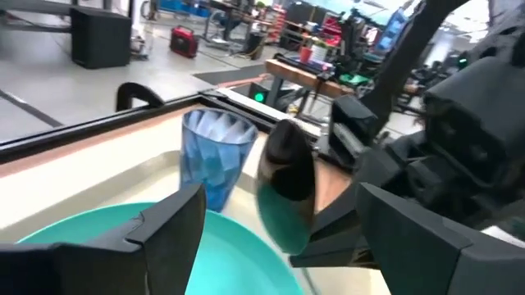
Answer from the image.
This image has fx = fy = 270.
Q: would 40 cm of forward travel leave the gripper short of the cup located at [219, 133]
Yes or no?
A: no
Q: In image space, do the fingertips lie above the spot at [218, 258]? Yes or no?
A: Yes.
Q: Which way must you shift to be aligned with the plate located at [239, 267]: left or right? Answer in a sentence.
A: The answer is left.
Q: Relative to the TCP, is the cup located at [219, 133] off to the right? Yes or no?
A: no
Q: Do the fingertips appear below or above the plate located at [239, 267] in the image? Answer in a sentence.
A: The fingertips appear above the plate located at [239, 267] in the image.
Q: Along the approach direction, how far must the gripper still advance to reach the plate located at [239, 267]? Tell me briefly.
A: Around 12 cm to go.
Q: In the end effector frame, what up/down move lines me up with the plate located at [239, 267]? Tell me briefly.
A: Roughly 16 cm down.
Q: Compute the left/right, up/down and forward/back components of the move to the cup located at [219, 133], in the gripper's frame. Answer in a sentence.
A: Move 7 cm left, 4 cm down and 23 cm forward.
